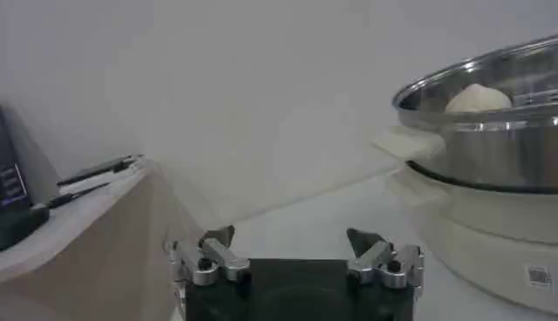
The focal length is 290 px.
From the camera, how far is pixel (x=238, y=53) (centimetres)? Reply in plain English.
Pixel (x=238, y=53) sits 60.1 cm from the camera.
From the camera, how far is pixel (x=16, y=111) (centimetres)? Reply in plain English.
Pixel (x=16, y=111) sits 60.5 cm from the camera.
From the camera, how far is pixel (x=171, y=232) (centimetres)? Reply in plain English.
Pixel (x=171, y=232) sits 71.5 cm from the camera.
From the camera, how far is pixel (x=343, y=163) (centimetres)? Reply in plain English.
Pixel (x=343, y=163) sits 68.8 cm from the camera.
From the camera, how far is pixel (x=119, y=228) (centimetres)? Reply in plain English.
Pixel (x=119, y=228) sits 66.1 cm from the camera.
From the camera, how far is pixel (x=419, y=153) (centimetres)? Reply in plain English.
Pixel (x=419, y=153) sits 27.9 cm from the camera.
